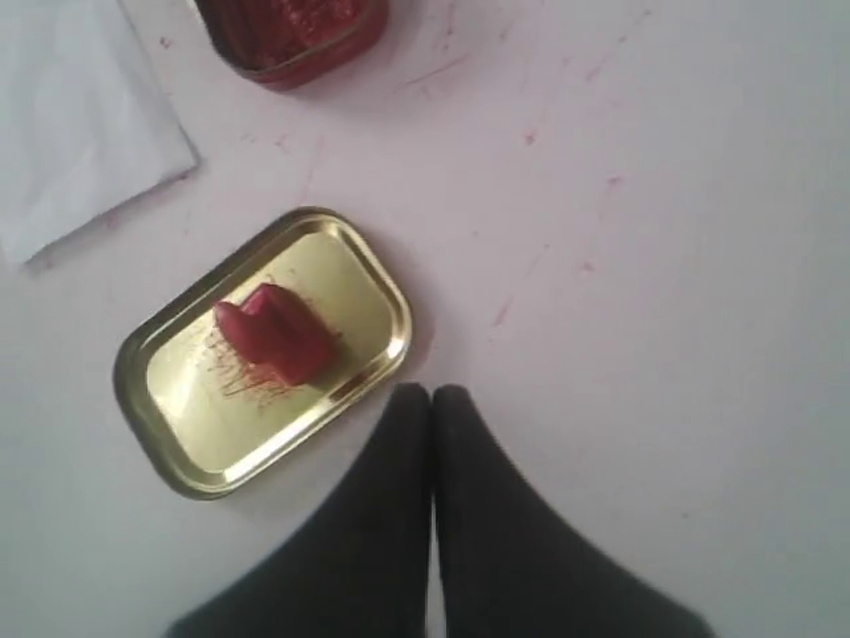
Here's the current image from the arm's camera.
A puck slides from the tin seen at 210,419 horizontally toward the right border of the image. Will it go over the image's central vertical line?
Yes
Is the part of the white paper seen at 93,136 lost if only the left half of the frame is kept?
No
